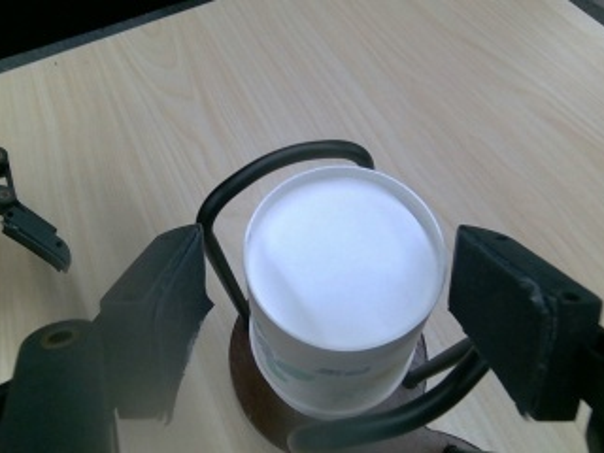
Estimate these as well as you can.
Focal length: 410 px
1. Need the closer of pixel x=159, y=284 and pixel x=372, y=301 to the camera.
Options: pixel x=159, y=284 | pixel x=372, y=301
pixel x=159, y=284
2. The top cup at x=346, y=274 and pixel x=544, y=95: which one is nearer to the camera?
Options: pixel x=544, y=95 | the top cup at x=346, y=274
the top cup at x=346, y=274
3. 8.4 centimetres — is pixel x=255, y=236 closer than that to the camera?
Options: No | Yes
No
4. Which one is closer to the lens, pixel x=393, y=416 or pixel x=280, y=427, in this image?
Options: pixel x=280, y=427 | pixel x=393, y=416
pixel x=393, y=416
5. does pixel x=365, y=214 sit further than 20 centimetres away from the lens
Options: Yes | No
No
